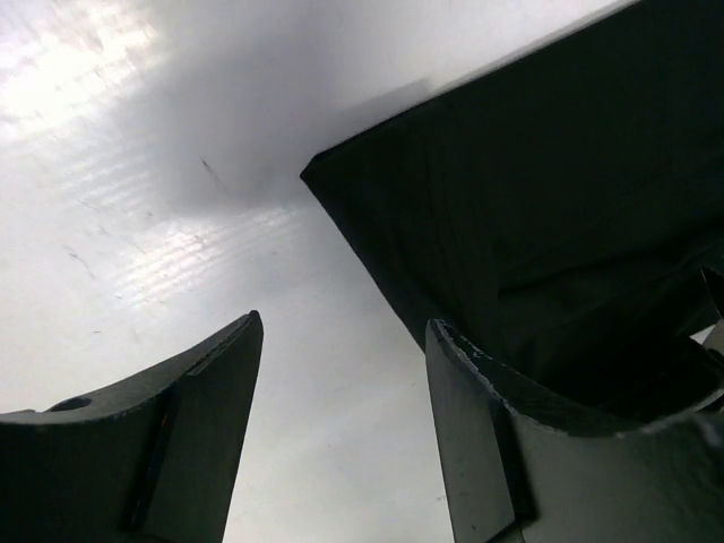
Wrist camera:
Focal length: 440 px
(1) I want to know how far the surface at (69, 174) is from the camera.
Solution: About 6.3 inches.
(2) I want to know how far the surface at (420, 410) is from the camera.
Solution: About 11.3 inches.
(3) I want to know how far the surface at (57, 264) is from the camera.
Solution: About 6.9 inches.
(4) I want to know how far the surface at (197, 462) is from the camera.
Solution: About 3.7 inches.
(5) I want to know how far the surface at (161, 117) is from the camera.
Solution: About 6.3 inches.
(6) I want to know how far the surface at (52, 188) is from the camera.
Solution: About 6.3 inches.
